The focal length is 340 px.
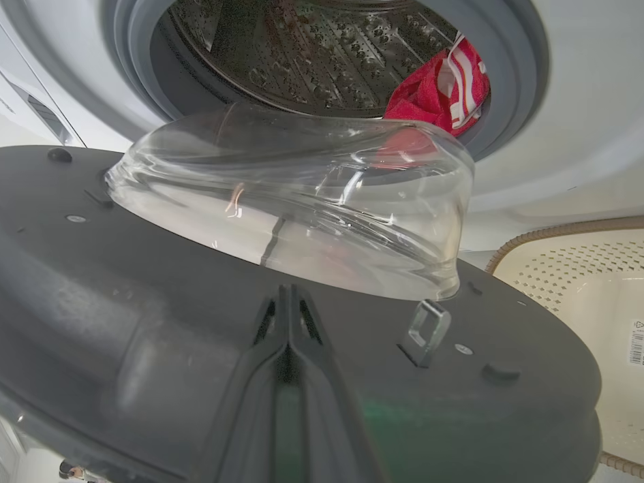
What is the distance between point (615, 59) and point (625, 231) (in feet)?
0.83

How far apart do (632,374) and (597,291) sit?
10.7cm

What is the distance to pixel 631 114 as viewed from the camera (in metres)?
0.27

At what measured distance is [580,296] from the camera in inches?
17.18

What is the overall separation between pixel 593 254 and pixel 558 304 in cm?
7.0

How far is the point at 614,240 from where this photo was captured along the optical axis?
1.361ft

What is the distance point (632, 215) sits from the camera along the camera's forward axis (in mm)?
404

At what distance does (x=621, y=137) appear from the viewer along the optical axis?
30.1 centimetres

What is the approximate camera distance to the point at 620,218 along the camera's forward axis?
41.1 centimetres

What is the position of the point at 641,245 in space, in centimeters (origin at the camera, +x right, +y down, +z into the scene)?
(35.9, 0.5, 41.1)

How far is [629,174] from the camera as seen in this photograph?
0.33 meters

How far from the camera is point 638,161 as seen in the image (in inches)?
12.45

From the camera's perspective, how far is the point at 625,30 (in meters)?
0.20

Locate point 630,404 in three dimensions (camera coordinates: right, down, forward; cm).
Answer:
(35.0, 18.6, 39.6)

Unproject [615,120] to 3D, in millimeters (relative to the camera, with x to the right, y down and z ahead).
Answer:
(224, -93, 285)
